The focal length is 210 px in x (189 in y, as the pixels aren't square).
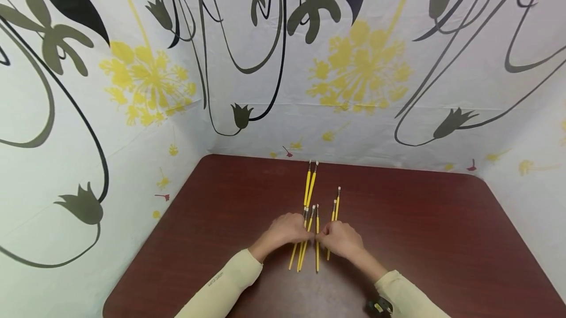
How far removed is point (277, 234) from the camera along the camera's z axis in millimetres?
478

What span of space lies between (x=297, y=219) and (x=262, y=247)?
0.398ft

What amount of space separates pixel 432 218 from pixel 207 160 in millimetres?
784

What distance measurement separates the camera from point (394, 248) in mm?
553

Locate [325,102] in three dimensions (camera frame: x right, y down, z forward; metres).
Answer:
(0.132, -0.176, 0.594)

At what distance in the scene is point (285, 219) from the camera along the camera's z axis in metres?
0.525

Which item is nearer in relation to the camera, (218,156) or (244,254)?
(244,254)

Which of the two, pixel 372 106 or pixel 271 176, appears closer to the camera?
pixel 372 106

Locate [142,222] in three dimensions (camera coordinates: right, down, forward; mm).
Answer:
(-383, 203, 597)

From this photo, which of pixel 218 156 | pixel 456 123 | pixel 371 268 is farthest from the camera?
pixel 218 156

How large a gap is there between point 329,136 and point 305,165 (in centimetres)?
16.0

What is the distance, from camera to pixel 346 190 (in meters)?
0.686

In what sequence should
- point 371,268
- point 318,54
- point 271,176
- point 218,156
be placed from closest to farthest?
point 371,268 → point 318,54 → point 271,176 → point 218,156

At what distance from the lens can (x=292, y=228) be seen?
1.639 ft

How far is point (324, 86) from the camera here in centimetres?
55.6

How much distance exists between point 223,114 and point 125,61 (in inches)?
11.06

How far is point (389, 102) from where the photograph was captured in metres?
0.558

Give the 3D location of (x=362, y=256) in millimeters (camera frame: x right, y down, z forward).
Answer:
(173, 226, 435)

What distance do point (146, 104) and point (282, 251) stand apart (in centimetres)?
57.5

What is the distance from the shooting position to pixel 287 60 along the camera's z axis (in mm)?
524

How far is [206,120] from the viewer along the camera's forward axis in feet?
2.436

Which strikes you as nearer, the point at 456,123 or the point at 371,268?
the point at 371,268

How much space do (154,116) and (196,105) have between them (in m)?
0.134
